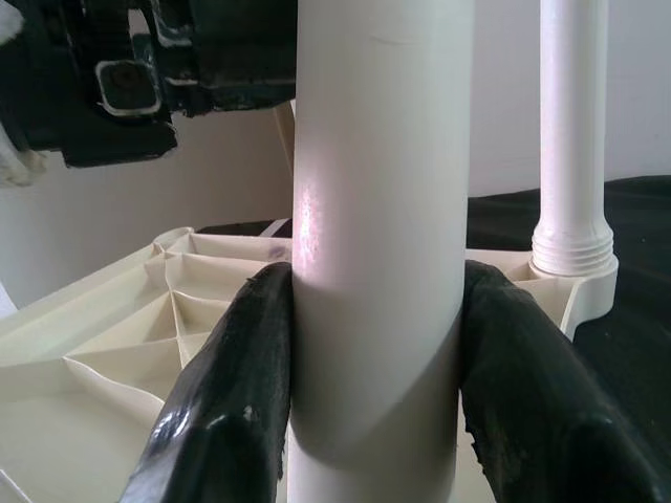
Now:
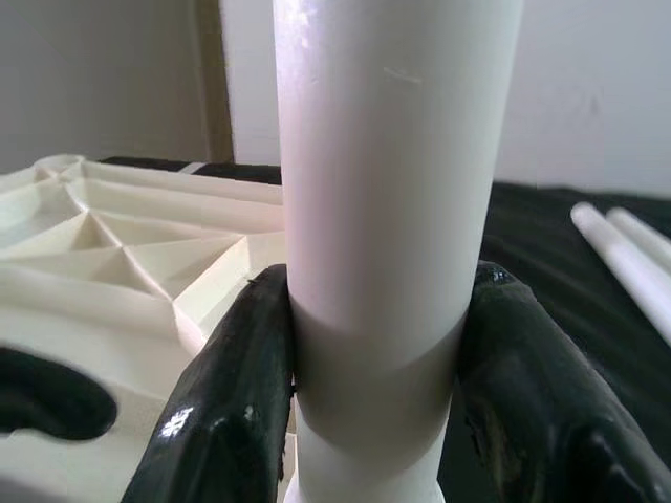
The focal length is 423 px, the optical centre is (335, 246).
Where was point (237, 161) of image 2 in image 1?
hidden
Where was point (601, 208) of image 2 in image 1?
out of view
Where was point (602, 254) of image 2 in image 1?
out of view
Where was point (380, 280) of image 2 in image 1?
moved
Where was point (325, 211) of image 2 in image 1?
moved
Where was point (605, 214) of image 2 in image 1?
out of view
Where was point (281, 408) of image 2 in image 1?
on the gripper
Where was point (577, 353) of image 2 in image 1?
on the gripper
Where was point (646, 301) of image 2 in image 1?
out of view
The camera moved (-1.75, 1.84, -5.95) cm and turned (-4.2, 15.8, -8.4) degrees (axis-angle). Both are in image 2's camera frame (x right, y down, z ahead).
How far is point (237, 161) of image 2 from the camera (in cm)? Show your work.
Match in image 1: hidden, so can't triangulate
Estimated depth ≈ 69.1 cm
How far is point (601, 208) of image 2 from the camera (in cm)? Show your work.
Match in image 1: out of view, so can't triangulate
Estimated depth ≈ 55.7 cm
